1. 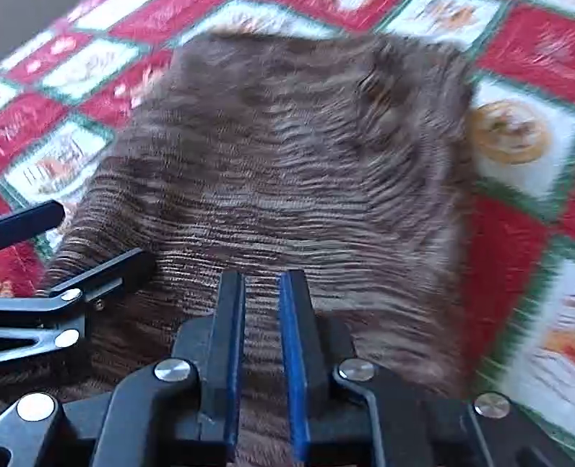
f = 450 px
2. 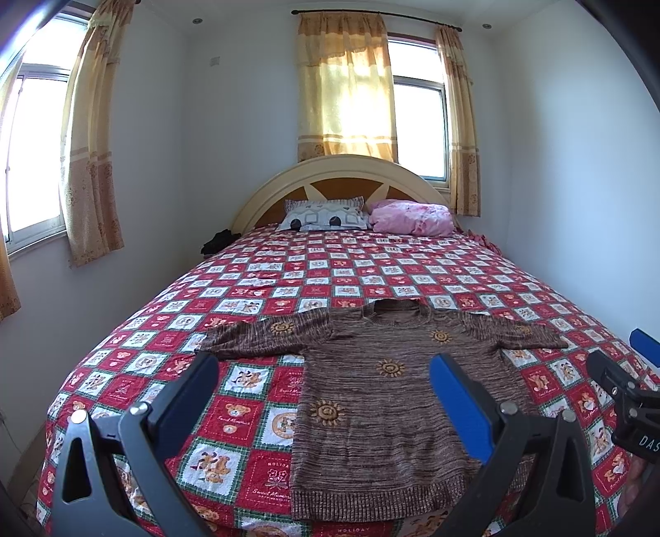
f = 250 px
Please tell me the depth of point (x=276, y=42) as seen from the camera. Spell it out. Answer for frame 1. Twenty-five centimetres
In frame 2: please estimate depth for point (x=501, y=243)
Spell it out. One hundred ninety-seven centimetres
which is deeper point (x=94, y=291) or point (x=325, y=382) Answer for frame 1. Point (x=94, y=291)
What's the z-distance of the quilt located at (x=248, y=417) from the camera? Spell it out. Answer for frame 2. Thirty-four centimetres
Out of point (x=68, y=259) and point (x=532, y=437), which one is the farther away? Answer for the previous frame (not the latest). Point (x=68, y=259)
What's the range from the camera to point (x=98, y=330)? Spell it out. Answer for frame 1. Seventeen centimetres
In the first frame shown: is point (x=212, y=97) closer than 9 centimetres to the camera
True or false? False
